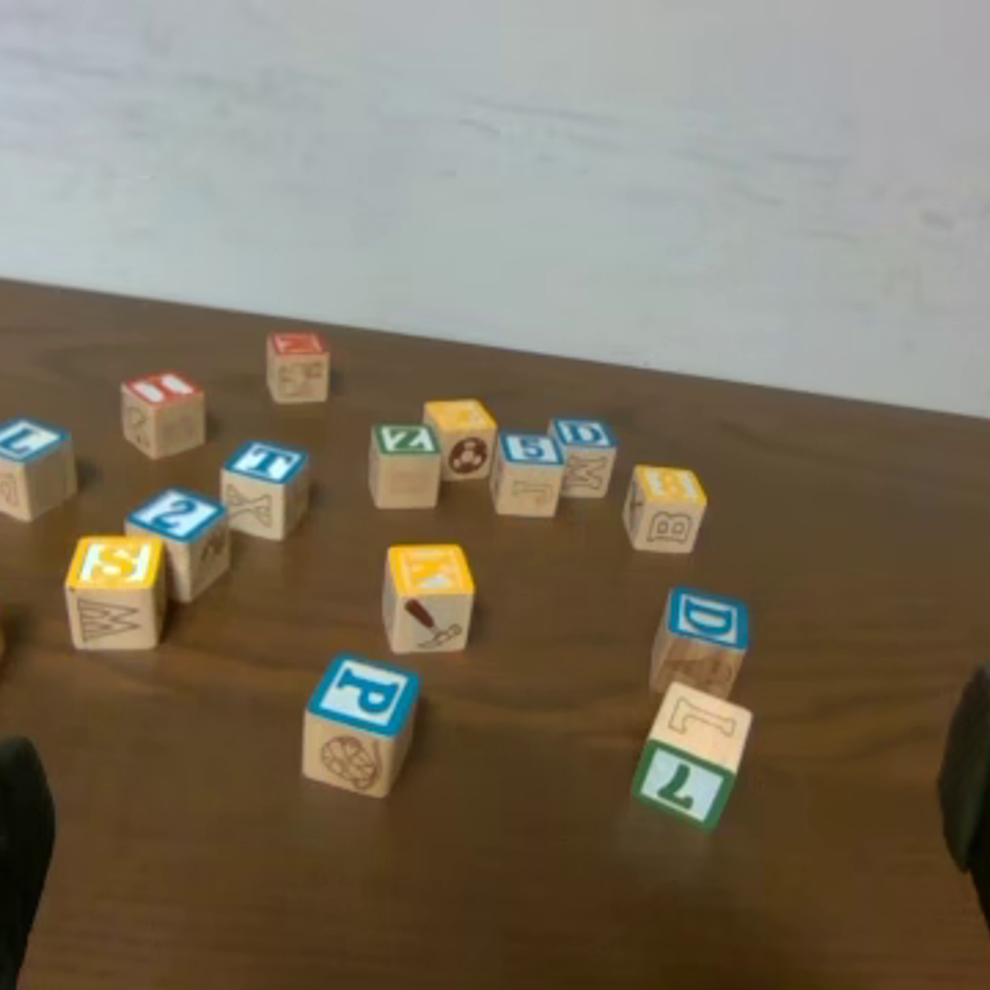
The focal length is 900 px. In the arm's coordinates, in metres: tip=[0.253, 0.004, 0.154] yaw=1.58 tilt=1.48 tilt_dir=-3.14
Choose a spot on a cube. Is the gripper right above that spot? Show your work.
Cube: at (364, 699)
Where the gripper would land: below the image
Offset right in the image ≈ -0.028 m
Offset up in the image ≈ 0.148 m
Image right, in the arm's axes = (cos(yaw), sin(yaw)) = (cos(1.58), sin(1.58)) = (-0.009, 1.000)
Image up, in the arm's axes = (-sin(yaw), cos(yaw)) = (-1.000, -0.009)
Move = offset right · image right + offset up · image up = -0.028 · (-0.009, 1.000) + 0.148 · (-1.000, -0.009) = (-0.148, -0.029) m
New position = tip + move = (0.253, 0.004) + (-0.148, -0.029) = (0.105, -0.025) m
Distance to move = √((-0.148)² + (-0.029)²) = 0.151 m
Lined up (within 0.02 m)? 0.151 ≥ 0.02, so no
